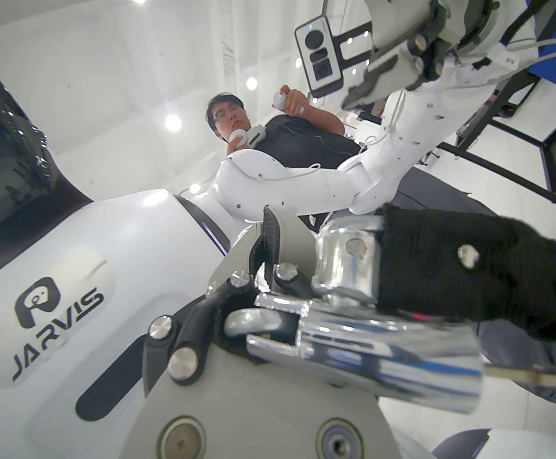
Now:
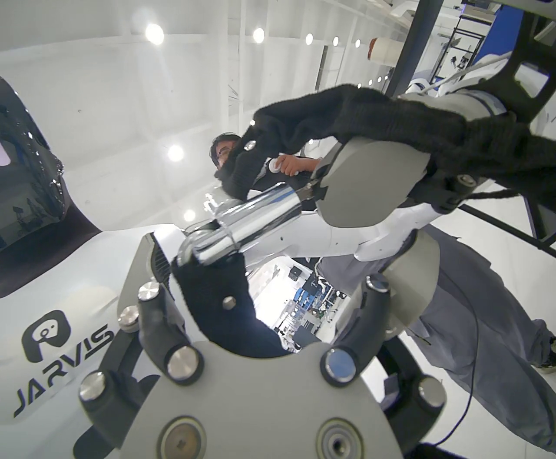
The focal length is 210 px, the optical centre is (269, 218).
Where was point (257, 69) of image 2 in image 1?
[252, 21]
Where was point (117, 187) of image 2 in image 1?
[119, 163]
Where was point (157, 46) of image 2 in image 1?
[141, 5]
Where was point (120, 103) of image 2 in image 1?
[109, 73]
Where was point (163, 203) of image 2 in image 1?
[166, 177]
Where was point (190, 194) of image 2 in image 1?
[193, 166]
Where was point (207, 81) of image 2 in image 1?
[198, 39]
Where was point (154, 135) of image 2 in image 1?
[148, 105]
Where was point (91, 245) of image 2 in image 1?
[81, 214]
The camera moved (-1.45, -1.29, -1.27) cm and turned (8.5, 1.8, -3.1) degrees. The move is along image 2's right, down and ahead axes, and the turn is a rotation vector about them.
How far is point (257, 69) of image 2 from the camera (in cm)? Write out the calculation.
Same point in image 1: (252, 21)
Lens distortion: too large to triangulate
Estimated depth ~ 362.9 cm
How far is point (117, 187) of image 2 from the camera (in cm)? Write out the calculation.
Same point in image 1: (119, 163)
Lens distortion: small
Without the rotation = (119, 163) rotated by (-8.5, -1.8, 3.1) degrees = (116, 186)
Parallax in x = 116 - 117 = -1 px, too small to triangulate
Estimated depth ~ 317.9 cm
